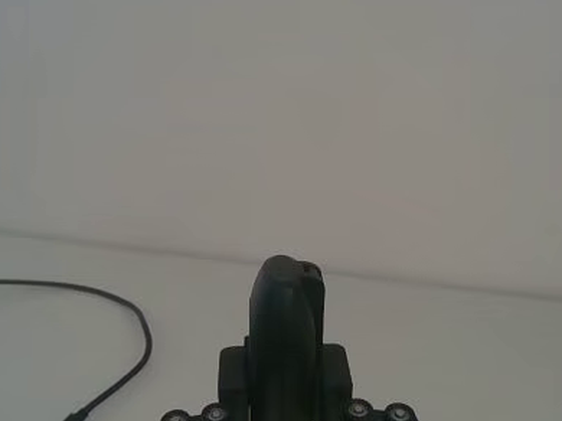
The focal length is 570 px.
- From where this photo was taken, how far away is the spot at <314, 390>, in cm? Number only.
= 15.6
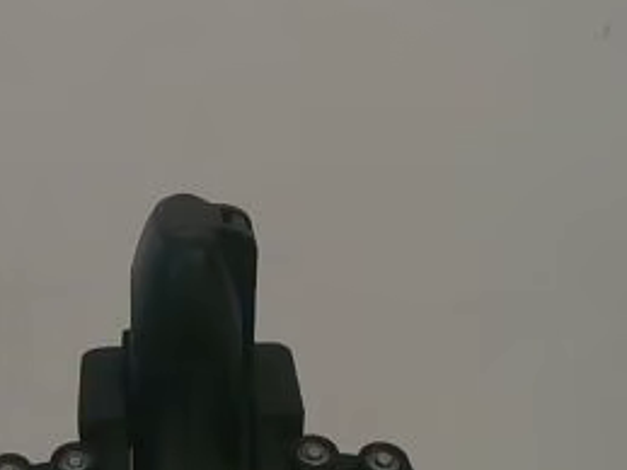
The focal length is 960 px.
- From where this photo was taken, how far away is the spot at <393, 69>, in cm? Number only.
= 49.2
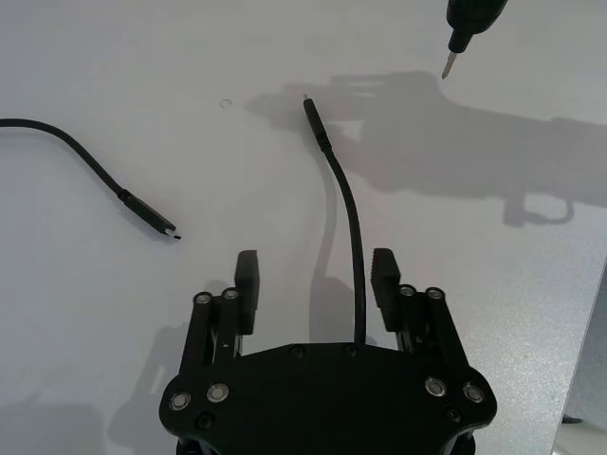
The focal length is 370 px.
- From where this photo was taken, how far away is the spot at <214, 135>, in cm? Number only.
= 23.2
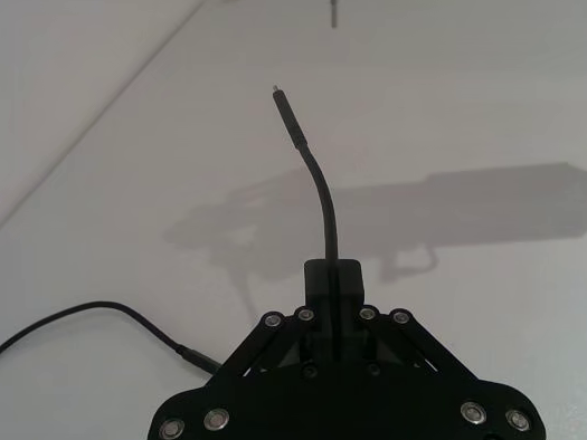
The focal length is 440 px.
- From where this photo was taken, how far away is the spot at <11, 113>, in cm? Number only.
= 45.2
